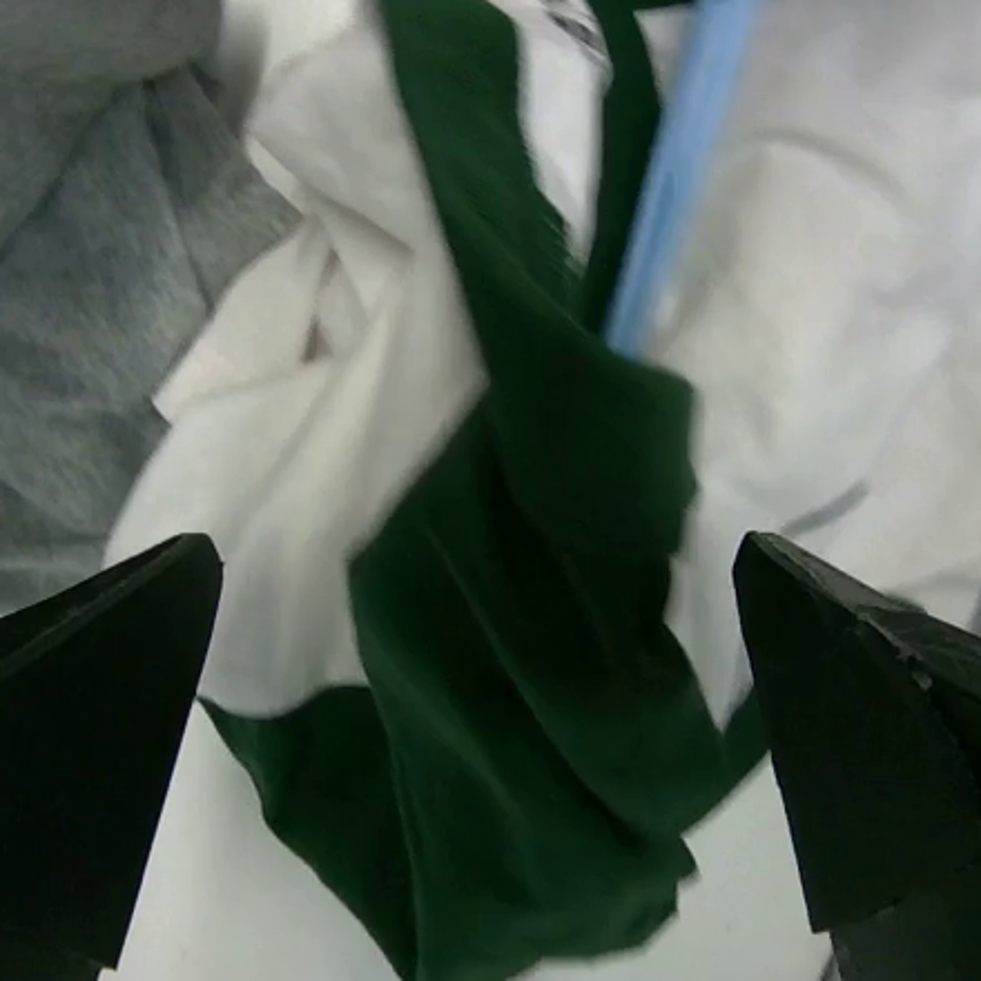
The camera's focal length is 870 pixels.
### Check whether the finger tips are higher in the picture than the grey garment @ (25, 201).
no

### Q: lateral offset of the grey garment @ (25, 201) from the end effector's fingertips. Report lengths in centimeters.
left: 10.7

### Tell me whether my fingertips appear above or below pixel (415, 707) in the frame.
above

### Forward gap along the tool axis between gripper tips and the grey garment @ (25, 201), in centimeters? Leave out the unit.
9.4

